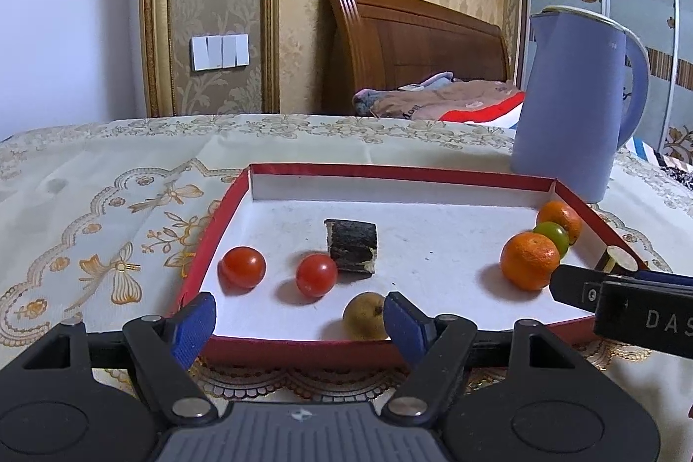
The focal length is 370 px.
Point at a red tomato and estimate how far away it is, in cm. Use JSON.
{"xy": [242, 266], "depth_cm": 22.5}
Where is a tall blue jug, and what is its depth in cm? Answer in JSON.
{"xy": [573, 126], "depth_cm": 34.3}
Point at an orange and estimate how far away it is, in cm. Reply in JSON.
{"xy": [529, 257], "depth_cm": 21.5}
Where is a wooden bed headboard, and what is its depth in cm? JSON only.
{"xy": [392, 39], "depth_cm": 130.7}
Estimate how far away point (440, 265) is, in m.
0.257
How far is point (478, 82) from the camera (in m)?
1.607
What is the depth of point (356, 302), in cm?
19.0
